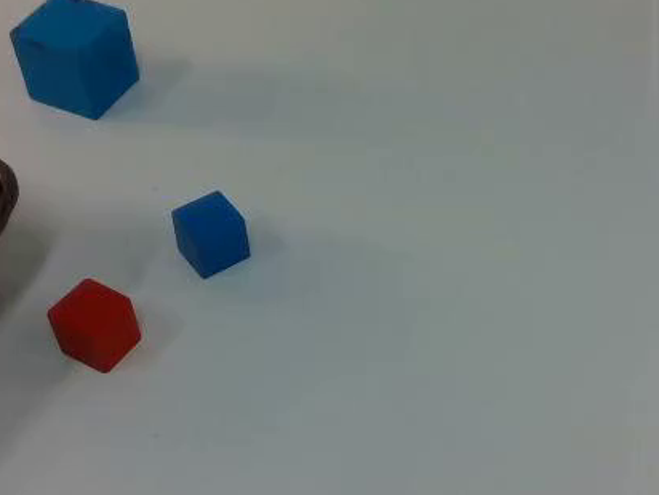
1. which of the point at x=399, y=16 and the point at x=264, y=274 does the camera see from farther away
the point at x=399, y=16
2. Distance from camera to the point at x=410, y=289 minus distance to the point at x=107, y=484: what is it?
about 7.8 cm
3. how about the point at x=83, y=410, is it farther than 20 cm from the camera
(Y/N)
Y
